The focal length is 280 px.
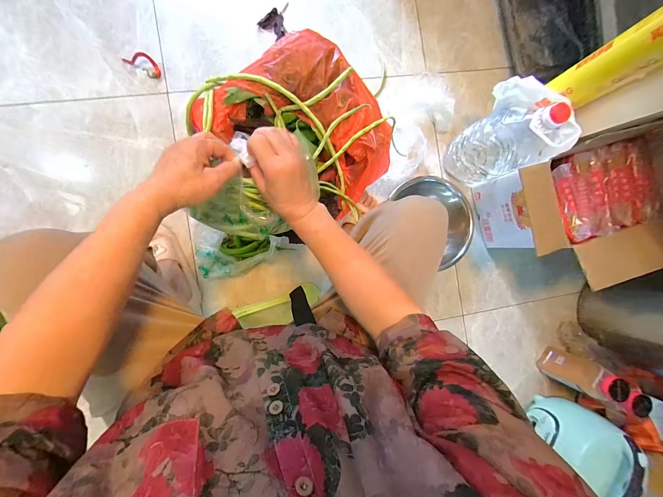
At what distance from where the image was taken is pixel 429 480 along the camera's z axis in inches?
7.24

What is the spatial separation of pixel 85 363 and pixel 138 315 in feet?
0.363

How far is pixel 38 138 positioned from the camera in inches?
29.42

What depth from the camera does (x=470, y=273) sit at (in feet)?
2.972

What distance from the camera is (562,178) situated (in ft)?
2.051

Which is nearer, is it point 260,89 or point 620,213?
point 260,89

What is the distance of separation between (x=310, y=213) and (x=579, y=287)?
1.048 m

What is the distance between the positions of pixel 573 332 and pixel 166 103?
1.420m

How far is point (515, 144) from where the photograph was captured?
0.804 metres

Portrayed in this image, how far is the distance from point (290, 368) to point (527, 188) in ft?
2.456

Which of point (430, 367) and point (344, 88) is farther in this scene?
point (344, 88)

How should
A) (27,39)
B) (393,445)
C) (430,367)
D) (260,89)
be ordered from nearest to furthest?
(393,445), (430,367), (260,89), (27,39)

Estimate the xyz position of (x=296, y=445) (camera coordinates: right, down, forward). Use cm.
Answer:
(-2.8, 15.5, 21.9)

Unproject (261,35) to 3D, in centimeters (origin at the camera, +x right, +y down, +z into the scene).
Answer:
(-21.1, -63.7, 83.2)

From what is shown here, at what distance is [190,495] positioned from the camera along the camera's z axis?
0.591ft

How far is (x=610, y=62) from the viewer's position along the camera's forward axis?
56.1cm

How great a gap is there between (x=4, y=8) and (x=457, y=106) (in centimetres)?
131.7

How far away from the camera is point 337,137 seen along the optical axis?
1.777ft

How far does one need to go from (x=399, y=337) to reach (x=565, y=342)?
951mm

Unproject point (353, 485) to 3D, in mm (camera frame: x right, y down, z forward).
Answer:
(14, 151, 177)

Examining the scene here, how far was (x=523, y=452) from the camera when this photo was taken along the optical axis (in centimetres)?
19.8

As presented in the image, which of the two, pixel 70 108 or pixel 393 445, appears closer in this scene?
pixel 393 445

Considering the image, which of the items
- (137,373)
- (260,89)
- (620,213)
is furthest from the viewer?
(620,213)
